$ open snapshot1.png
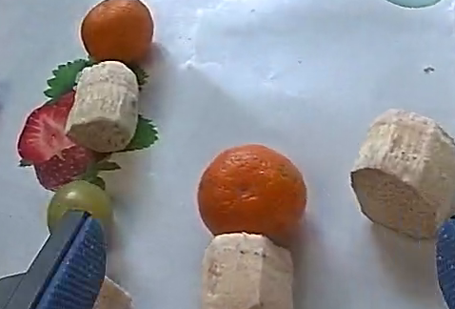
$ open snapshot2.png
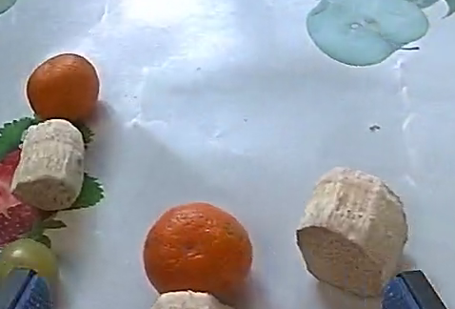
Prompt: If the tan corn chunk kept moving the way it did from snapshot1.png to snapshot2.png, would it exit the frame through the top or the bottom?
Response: The bottom.

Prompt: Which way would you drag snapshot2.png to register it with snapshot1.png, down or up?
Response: Up.

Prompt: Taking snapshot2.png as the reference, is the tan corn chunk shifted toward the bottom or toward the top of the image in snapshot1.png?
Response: Toward the top.

